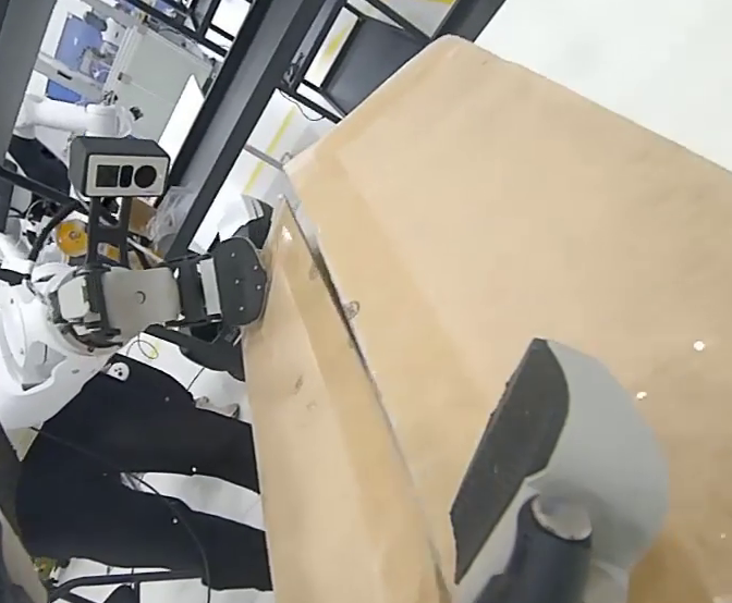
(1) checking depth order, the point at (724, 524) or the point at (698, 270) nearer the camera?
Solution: the point at (724, 524)
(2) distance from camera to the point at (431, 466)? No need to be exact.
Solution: 16 cm
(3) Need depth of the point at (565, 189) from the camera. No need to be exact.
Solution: 20 cm
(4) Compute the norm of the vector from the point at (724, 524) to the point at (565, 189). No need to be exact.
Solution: 11 cm
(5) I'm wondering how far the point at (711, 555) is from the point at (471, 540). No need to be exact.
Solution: 8 cm
